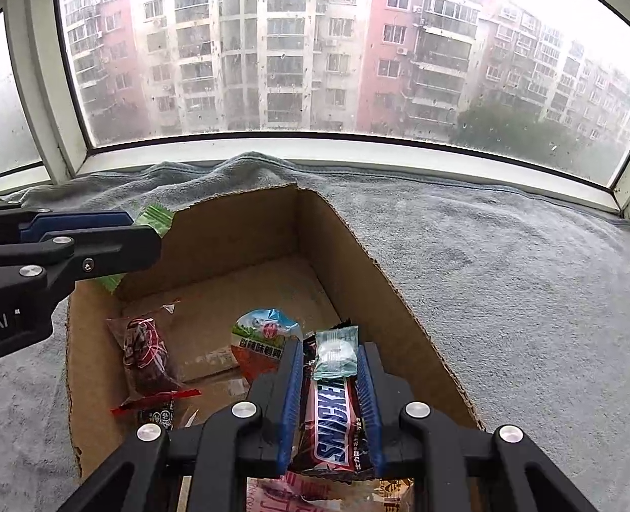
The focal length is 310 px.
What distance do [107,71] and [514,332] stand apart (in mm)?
497

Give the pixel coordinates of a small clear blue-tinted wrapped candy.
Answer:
(336, 354)

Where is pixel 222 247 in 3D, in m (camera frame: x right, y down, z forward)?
(-0.065, -0.006, 0.216)

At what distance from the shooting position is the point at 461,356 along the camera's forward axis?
190 mm

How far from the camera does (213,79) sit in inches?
11.50

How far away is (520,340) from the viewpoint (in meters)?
0.20

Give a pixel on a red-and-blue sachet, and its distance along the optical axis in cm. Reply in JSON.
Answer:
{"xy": [259, 344], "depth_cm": 16.8}

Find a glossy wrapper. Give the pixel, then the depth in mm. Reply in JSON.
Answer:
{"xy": [336, 420], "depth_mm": 117}

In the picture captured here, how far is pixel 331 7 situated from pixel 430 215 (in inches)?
9.22

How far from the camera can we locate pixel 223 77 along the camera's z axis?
0.955 ft

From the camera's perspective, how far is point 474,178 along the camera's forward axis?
329mm

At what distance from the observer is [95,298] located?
0.17m

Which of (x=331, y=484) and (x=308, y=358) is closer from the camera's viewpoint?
(x=331, y=484)

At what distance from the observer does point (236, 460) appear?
0.06 m

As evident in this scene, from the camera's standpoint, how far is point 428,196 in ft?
1.03

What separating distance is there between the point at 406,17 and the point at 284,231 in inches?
9.83

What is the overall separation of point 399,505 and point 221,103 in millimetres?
380

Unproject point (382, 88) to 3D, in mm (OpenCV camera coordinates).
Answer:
(71, -184, 301)

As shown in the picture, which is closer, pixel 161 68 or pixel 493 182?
pixel 161 68

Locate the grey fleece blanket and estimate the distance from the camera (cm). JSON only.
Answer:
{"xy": [553, 316], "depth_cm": 21.1}

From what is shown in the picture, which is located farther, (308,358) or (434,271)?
(434,271)

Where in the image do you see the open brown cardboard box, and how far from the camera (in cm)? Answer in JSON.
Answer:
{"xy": [376, 276], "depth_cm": 16.3}

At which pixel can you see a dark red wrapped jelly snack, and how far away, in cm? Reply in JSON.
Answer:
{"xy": [145, 357], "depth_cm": 14.3}
